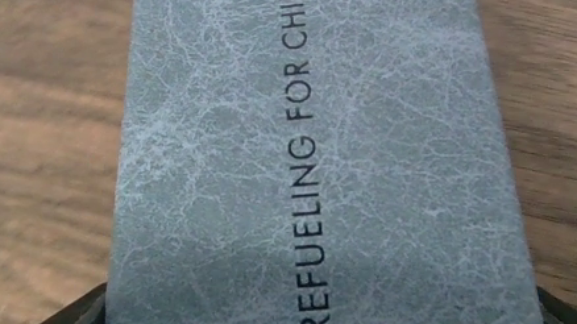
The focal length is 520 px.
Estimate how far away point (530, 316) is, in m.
0.08
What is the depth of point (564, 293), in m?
0.11
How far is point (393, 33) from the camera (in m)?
0.09
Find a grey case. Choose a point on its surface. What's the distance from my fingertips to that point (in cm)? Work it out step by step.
Where the fingertips would meet: at (322, 317), depth ≈ 9.5 cm
Grey case: at (323, 286), depth ≈ 7.9 cm
Ahead = object depth - fingertip depth = 7.9 - 9.5 = -1.6 cm
Right of the fingertips ≈ 0.0 cm
Down from the fingertips ≈ -1.1 cm
Straight-line distance = √(ahead² + right² + down²) = √((-1.6)² + 0.0² + (-1.1)²) = 1.9 cm
